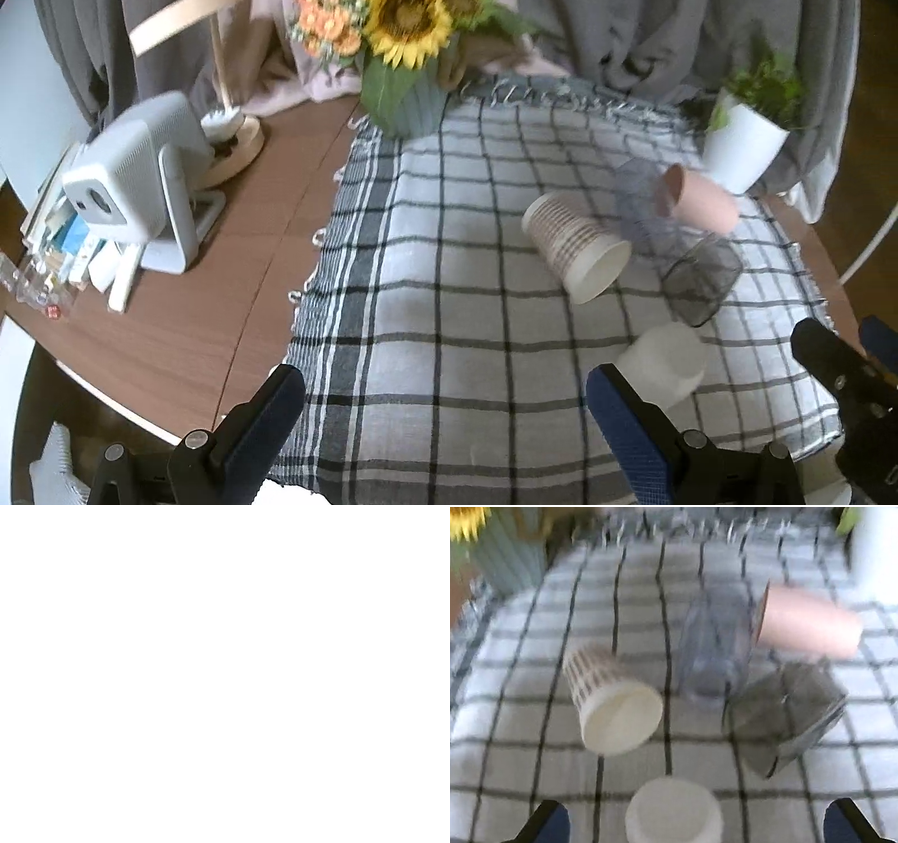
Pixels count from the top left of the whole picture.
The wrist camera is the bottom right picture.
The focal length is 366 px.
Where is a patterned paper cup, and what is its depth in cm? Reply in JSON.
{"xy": [612, 701], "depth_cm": 27.5}
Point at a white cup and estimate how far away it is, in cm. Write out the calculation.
Position in the image: (674, 838)
Edge pixels: (625, 830), (723, 830)
Size in pixels = 723 − 625 = 98 px
Physical size ≈ 6.2 cm
Depth = focal length × physical size ÷ size in pixels = 366 × 6.2 ÷ 98 = 23.2 cm
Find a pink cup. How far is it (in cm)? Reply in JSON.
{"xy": [809, 629], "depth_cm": 35.0}
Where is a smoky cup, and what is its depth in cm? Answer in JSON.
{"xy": [786, 716], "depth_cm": 33.0}
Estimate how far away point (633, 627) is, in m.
0.423
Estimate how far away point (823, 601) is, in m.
0.355
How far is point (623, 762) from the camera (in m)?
0.314
